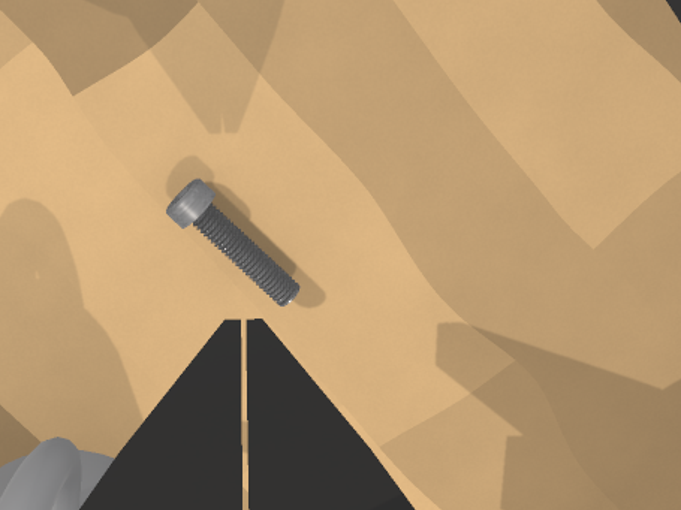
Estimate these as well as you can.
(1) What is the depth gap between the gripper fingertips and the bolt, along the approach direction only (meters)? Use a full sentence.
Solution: The gripper's remaining advance to be level with the bolt is 0.049 m.
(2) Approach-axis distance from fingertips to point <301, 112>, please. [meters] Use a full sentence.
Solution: The forward distance from the fingertips along the tool axis to point <301, 112> is 0.057 m.
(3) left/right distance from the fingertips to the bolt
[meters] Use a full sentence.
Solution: The TCP must translate sideways to align with the bolt, by 0.003 m to the left.
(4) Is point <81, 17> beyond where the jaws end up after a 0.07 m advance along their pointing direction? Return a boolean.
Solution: false
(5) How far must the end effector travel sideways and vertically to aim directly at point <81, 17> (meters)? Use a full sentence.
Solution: Lining up the fingers on point <81, 17> means moving them 0.039 m to the left and 0.059 m up.
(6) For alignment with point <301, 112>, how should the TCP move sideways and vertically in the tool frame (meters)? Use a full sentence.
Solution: In the plane perpendicular to the gripper's axis, the tool must move to align with point <301, 112> by 0.015 m to the right and 0.036 m up.
